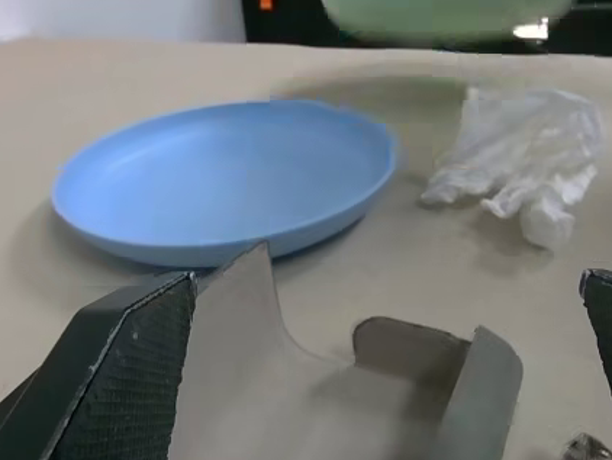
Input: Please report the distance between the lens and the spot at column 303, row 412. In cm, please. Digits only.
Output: 20.0
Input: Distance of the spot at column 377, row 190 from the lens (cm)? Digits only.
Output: 30.1
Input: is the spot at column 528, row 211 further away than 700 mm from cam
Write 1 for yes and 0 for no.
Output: 0
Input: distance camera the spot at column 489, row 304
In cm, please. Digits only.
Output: 24.2
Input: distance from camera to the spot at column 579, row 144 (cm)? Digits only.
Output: 29.6
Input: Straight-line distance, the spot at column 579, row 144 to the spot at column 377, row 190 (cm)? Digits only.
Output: 11.1
